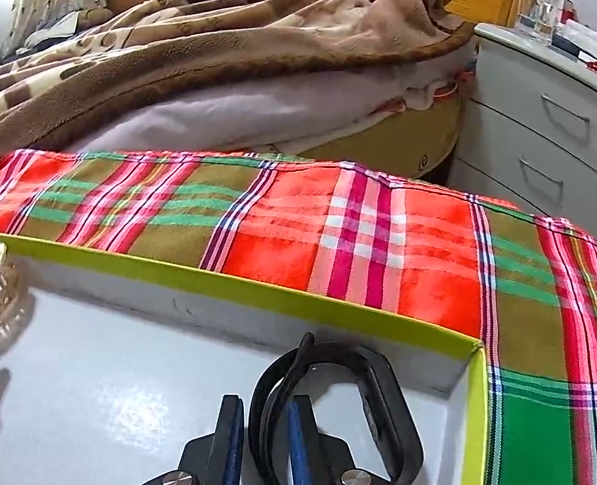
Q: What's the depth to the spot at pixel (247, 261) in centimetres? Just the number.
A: 17
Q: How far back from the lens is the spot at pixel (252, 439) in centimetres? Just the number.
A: 11
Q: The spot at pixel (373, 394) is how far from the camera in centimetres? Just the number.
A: 12
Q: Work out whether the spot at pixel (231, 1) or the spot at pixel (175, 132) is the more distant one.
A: spot at pixel (231, 1)
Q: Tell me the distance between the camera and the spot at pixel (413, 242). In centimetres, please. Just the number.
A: 19
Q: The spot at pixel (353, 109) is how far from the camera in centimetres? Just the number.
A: 55
